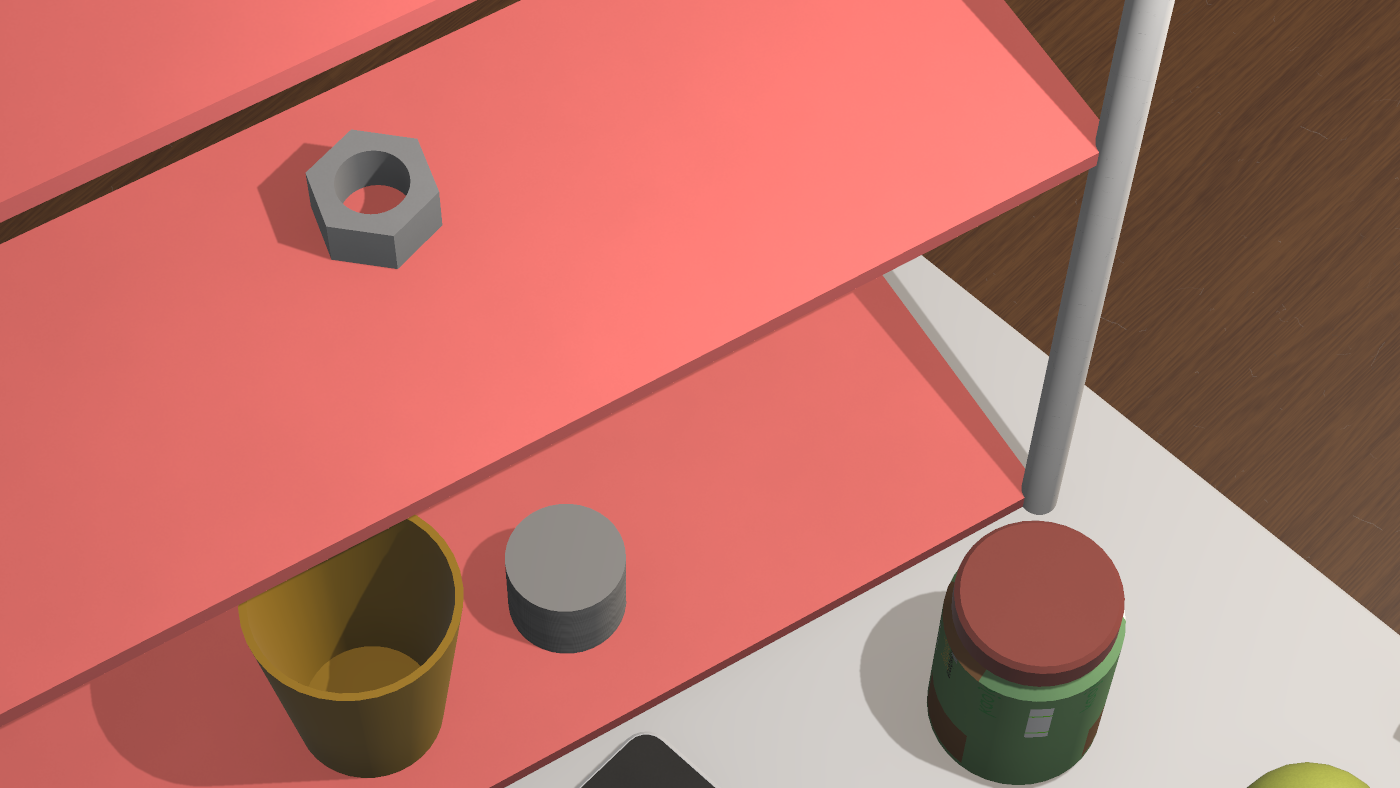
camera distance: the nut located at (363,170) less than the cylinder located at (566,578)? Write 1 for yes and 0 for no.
1

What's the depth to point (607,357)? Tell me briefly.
Estimated at 1.05m.

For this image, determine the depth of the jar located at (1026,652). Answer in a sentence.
It's 1.17m away.

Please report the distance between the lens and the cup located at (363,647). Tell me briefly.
1.27m.

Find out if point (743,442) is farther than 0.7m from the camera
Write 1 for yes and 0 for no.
1

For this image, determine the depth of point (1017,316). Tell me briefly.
Somewhere near 2.07m.

